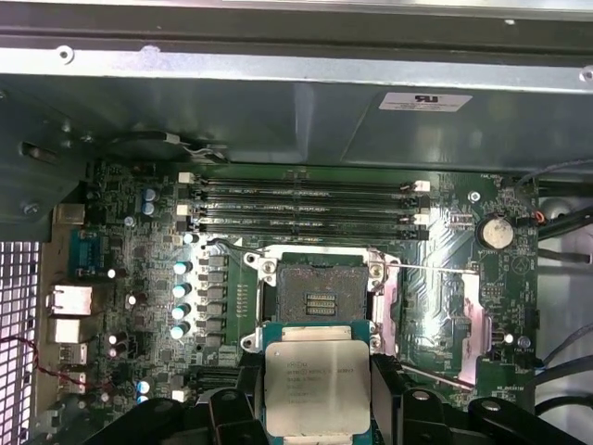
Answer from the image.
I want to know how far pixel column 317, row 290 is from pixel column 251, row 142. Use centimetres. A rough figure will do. roughly 10 centimetres
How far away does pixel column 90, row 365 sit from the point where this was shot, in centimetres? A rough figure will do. roughly 23 centimetres
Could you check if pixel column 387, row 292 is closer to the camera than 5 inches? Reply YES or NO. NO
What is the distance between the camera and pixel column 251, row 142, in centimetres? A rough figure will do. roughly 20 centimetres
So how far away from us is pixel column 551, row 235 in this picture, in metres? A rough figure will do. roughly 0.25 metres
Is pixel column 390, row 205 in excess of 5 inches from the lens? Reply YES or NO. YES
